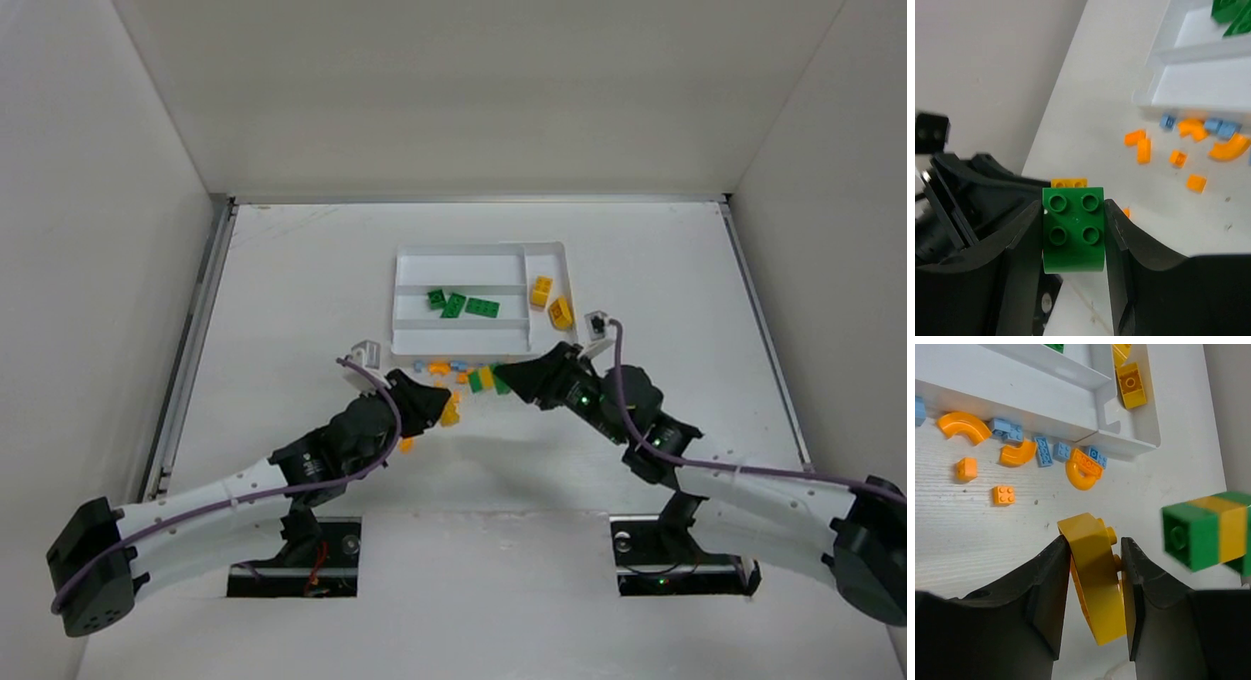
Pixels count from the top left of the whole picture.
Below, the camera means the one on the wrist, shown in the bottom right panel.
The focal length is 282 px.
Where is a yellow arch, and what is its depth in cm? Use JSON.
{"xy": [1093, 586], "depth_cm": 14.2}
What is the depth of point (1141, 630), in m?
0.09
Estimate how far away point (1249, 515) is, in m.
0.17
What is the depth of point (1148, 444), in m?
0.38
